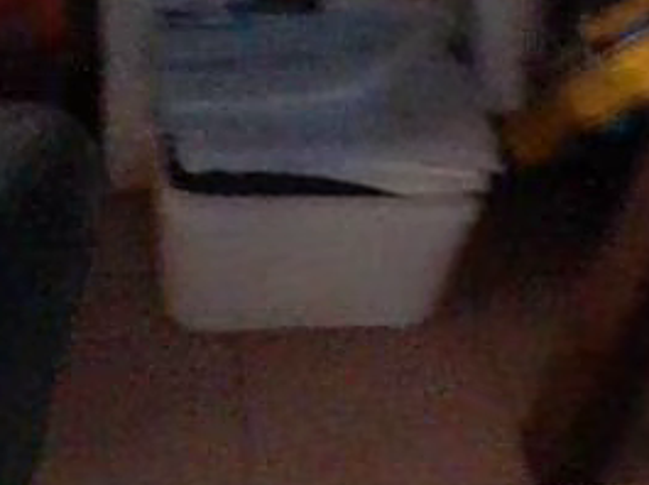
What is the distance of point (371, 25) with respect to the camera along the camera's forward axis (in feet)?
3.401

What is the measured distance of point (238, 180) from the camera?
921 millimetres

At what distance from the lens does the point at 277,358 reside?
1061 mm

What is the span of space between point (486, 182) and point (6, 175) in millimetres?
908

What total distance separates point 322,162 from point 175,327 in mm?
267

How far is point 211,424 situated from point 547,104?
0.500 metres

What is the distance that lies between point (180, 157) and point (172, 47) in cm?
12.8

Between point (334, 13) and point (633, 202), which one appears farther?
point (334, 13)

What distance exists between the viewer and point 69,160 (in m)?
0.093

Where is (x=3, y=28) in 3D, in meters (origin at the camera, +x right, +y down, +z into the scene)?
(-0.348, -0.233, 1.063)

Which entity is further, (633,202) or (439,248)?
(439,248)

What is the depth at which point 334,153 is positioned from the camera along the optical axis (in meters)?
0.926

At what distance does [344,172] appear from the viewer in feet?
3.059

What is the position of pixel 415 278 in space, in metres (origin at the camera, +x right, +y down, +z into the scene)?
(0.099, 0.036, 1.075)

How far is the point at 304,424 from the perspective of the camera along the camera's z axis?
3.320ft

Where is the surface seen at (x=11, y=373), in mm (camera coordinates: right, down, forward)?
(-24, 10, 80)

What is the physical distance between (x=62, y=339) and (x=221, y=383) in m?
0.947

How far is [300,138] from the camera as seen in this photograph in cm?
93.4

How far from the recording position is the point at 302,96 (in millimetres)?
939

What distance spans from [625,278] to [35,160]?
774 millimetres
